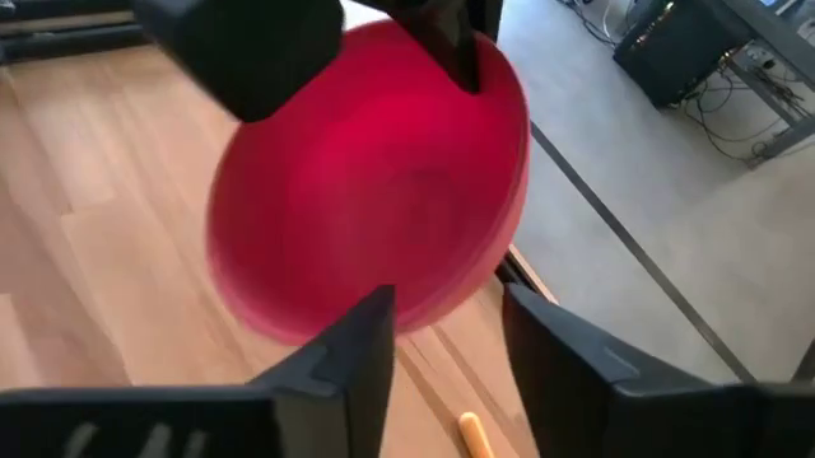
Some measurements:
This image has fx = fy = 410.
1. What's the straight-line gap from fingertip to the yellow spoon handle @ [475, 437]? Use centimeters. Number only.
28.8
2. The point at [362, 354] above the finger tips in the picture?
no
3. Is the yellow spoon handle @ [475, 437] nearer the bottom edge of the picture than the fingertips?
yes
